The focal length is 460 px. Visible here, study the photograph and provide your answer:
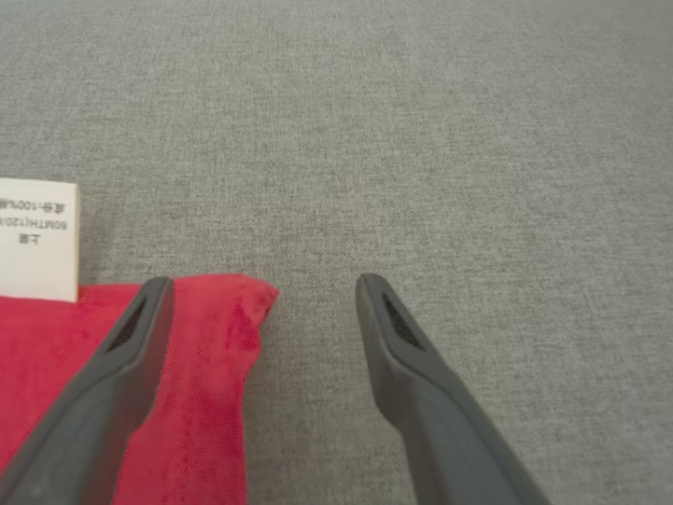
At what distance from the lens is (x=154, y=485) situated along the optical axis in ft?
0.327

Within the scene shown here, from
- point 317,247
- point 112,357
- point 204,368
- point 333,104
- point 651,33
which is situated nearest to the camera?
point 112,357

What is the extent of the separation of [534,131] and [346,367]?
0.122 m

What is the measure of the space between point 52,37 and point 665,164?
260 mm

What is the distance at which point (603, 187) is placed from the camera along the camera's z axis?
17.3 cm

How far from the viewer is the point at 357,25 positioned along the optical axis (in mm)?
219

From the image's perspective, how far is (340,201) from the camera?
0.155 metres

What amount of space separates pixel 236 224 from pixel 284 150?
0.036m

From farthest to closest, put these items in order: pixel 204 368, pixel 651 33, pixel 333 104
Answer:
pixel 651 33
pixel 333 104
pixel 204 368

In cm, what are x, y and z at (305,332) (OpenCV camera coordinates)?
(-0.9, 2.3, 12.8)

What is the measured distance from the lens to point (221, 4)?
22.5 cm

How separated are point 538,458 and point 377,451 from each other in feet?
0.134

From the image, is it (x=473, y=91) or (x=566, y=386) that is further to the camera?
(x=473, y=91)

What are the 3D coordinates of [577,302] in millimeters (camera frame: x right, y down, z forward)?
(71, 15, 145)

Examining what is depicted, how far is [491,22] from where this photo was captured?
23.0 centimetres

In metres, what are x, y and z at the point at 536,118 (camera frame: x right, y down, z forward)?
(0.077, -0.052, 0.191)

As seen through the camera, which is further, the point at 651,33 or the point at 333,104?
the point at 651,33

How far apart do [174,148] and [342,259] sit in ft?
0.244

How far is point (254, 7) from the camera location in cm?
22.4

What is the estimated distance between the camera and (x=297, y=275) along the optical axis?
138mm

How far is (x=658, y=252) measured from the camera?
0.159m

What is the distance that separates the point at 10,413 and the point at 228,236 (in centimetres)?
7.7
